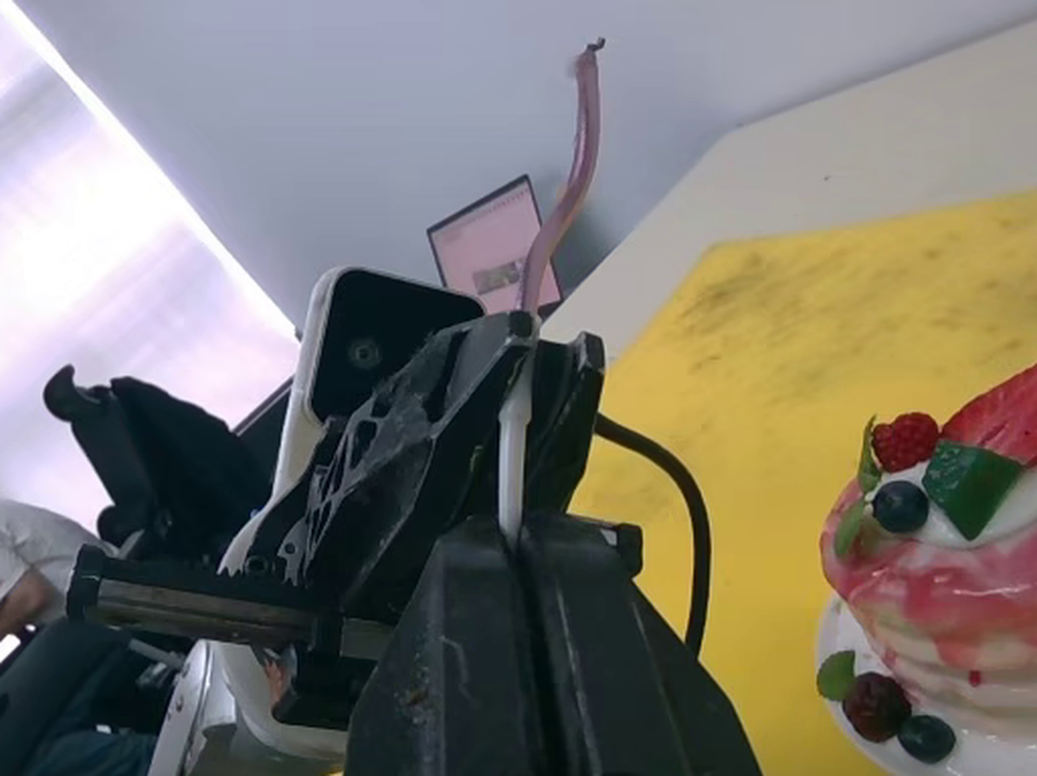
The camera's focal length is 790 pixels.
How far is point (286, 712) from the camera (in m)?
0.140
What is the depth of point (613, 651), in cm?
6.8
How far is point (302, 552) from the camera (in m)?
0.147
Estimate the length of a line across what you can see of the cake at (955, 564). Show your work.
True size ≈ 8.7 cm
Opposite edges: (955, 415), (955, 724)
Size in the image = 724 - 415 = 309 px
